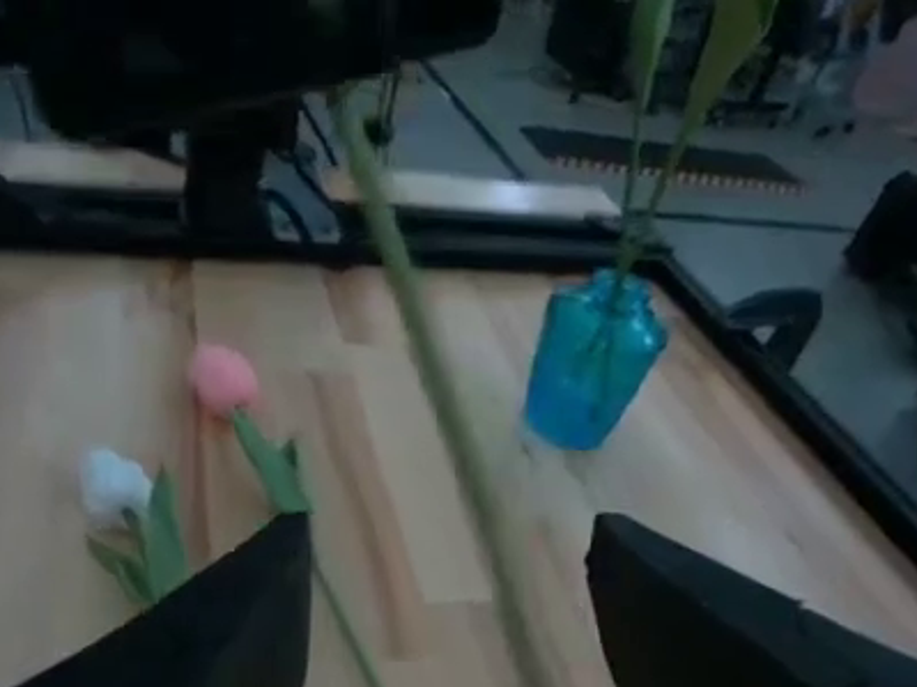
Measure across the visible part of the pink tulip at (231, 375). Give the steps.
Physical size ≈ 3.5 cm
Endpoints: (193, 388), (255, 368)
Size in the image = sqrt((255 - 193)^2 + (388 - 368)^2) = 65 px
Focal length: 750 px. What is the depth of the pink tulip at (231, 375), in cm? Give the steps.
Depth = focal length * physical size / size in the image = 750 * 3.5 / 65 = 40.4 cm
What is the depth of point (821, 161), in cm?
397.0
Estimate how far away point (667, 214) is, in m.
2.987
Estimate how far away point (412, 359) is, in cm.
48.8
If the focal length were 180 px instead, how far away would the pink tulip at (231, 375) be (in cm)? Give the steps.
Depth = focal length * physical size / size in the image = 180 * 3.5 / 65 = 9.7 cm
